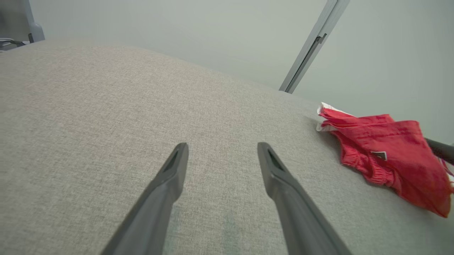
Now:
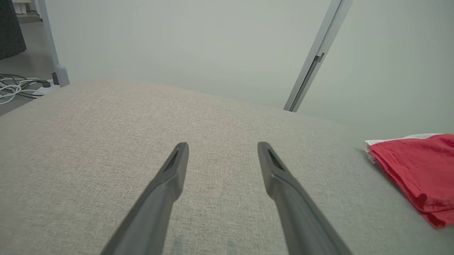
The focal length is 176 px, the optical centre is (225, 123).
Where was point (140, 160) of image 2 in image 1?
[112, 129]
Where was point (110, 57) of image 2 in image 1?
[91, 17]
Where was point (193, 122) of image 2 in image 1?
[179, 92]
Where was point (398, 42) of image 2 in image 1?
[401, 31]
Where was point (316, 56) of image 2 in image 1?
[318, 37]
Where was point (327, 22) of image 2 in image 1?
[333, 0]
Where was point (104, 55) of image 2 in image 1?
[84, 14]
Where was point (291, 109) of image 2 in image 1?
[284, 91]
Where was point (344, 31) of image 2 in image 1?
[350, 12]
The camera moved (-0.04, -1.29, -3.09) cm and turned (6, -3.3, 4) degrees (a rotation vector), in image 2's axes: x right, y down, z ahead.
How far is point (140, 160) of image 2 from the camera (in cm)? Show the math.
Match in image 1: (112, 129)
Lens distortion: small
Corrected for the turn = (112, 129) rotated by (-6, 3.3, -4) degrees = (126, 154)
Parallax in x = 126 − 140 = -14 px
Pixels from centre = 126 − 225 = -99 px
Depth = (focal length × move right − pixels from centre × move ahead) ÷ parallax = (176 × (-0.04) − (-99) × (-3.09)) ÷ (-14) = (-7.04 − 305.91) ÷ (-14) = -312.95 ÷ (-14) = 22.4 cm
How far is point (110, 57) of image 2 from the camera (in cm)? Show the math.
Match in image 1: (91, 17)
Lens distortion: too large to triangulate
Depth ≈ 65.9 cm
